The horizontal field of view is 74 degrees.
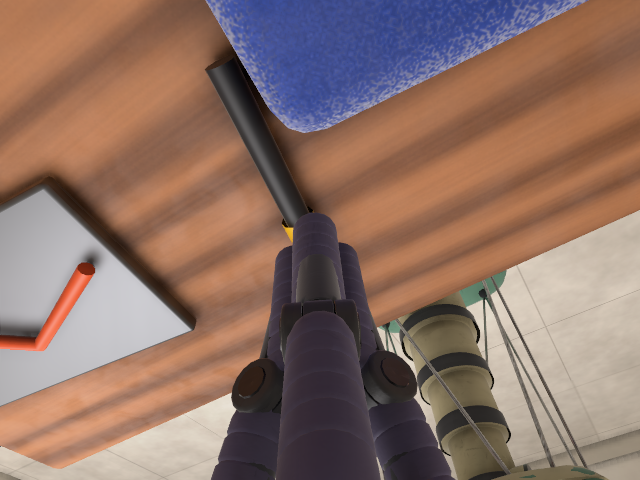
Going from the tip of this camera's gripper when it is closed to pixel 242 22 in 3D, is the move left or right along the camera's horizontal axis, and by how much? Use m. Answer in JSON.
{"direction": "left", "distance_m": 0.033}

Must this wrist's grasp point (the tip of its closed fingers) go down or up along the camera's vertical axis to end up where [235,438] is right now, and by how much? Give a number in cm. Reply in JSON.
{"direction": "down", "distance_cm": 3.5}

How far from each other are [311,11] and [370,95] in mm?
47

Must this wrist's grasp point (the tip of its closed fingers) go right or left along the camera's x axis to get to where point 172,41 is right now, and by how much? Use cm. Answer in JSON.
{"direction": "left", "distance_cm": 8.0}

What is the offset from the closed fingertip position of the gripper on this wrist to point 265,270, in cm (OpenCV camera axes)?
(-4.2, 1.5, 20.2)

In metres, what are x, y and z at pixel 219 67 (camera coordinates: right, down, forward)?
(-0.053, -0.092, 0.224)

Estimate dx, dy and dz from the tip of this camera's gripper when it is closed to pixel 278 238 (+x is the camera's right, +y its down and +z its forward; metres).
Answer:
(-0.030, -0.010, 0.184)

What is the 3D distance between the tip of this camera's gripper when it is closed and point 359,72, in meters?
0.111

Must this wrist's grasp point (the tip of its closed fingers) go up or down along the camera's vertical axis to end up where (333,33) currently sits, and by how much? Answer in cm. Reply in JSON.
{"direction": "up", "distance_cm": 10.0}

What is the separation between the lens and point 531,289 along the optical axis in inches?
58.66

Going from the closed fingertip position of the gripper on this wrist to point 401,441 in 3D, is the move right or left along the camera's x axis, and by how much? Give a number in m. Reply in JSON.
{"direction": "right", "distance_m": 0.018}

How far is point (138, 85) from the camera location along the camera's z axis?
0.245 meters

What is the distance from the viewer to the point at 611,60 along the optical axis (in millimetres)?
249

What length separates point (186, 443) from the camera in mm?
2011

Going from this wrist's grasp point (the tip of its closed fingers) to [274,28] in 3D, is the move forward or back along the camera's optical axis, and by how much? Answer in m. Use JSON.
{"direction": "forward", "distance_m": 0.053}

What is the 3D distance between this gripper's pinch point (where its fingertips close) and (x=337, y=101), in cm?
10.8

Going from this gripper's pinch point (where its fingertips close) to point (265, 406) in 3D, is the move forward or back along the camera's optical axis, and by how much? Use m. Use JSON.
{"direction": "back", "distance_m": 0.036}

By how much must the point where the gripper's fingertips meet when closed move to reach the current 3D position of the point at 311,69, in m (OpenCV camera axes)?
(-0.003, -0.088, 0.064)

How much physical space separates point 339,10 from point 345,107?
44 mm

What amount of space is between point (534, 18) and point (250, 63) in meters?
0.133
